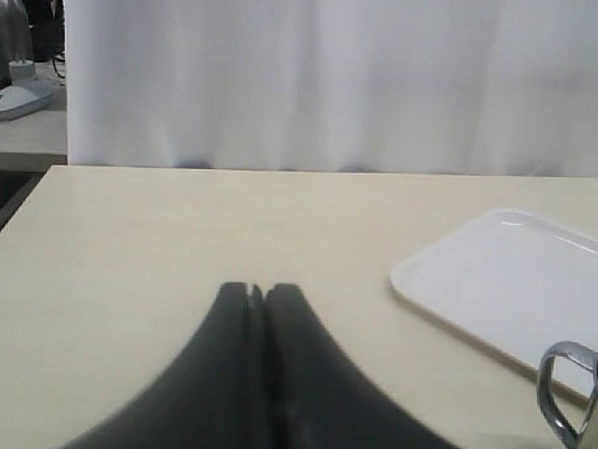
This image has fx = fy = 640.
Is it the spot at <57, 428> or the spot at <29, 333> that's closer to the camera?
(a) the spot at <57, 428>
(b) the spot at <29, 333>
(a) the spot at <57, 428>
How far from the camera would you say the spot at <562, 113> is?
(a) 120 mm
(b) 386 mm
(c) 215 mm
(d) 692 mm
(d) 692 mm
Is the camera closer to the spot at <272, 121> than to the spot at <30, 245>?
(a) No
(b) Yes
(a) No
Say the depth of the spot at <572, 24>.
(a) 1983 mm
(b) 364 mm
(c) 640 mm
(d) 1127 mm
(c) 640 mm
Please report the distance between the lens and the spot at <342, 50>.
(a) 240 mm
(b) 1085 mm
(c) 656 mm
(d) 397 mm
(c) 656 mm
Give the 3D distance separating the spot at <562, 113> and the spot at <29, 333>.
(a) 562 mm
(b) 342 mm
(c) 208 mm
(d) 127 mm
(a) 562 mm
